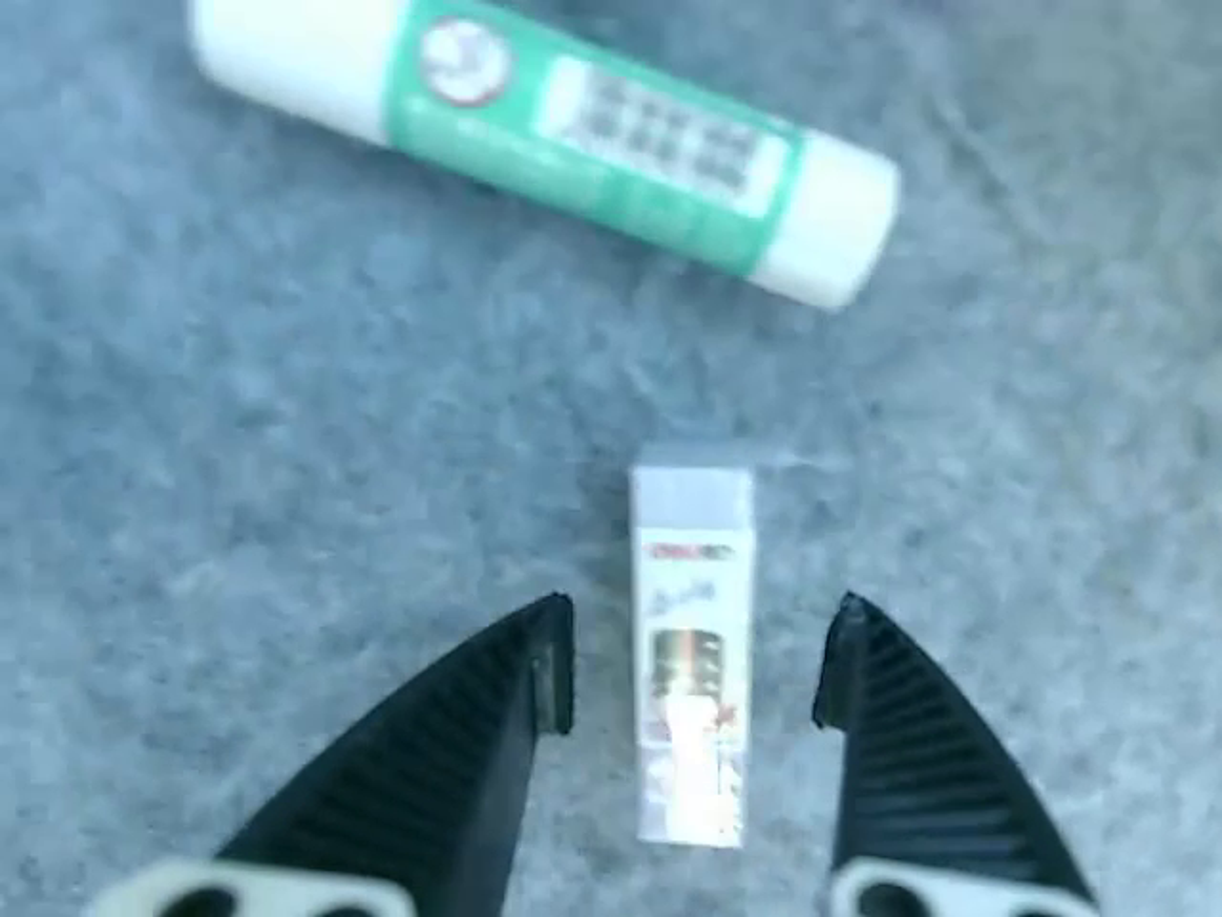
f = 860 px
### Grasp planning: width of the small white box?
About 16 mm.

### depth from camera for the small white box
About 116 mm.

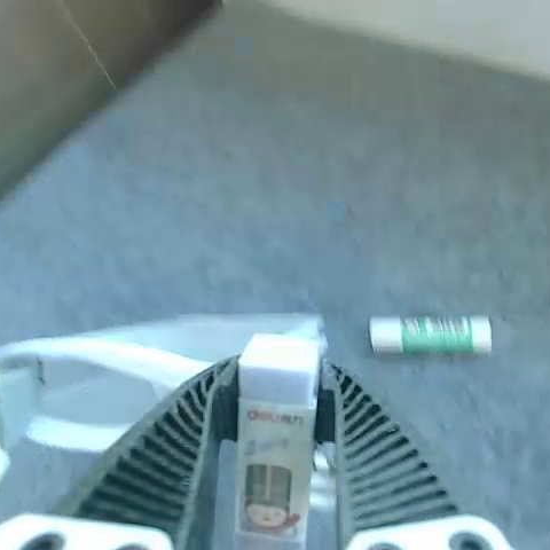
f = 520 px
### Grasp planning: width of the white glue stick?
About 26 mm.

### depth from camera for the white glue stick
About 358 mm.

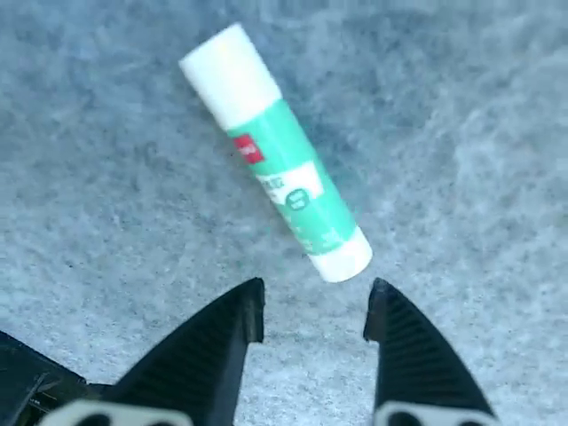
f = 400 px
### Grasp planning: width of the glue stick?
About 19 mm.

### depth from camera for the glue stick
About 115 mm.

